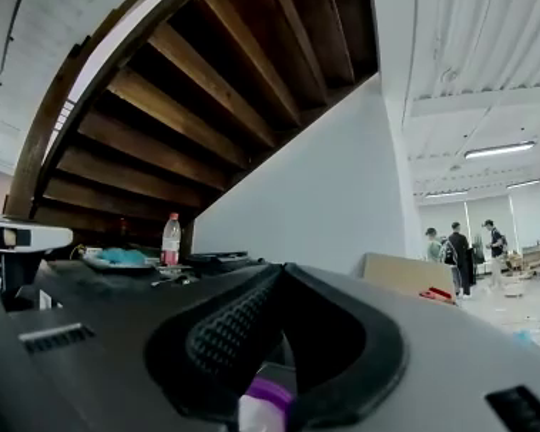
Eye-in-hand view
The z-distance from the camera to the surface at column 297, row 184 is 158.0 cm.
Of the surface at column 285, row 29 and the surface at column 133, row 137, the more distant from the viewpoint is the surface at column 133, row 137.
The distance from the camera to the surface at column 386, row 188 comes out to 134.8 cm.
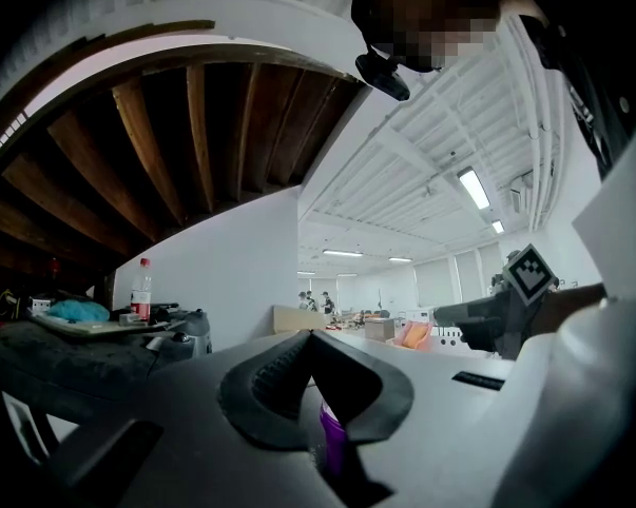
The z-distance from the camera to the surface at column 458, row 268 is 435.4 cm.
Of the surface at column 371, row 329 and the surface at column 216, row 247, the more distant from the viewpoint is the surface at column 371, row 329.
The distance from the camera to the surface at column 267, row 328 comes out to 134.6 cm.
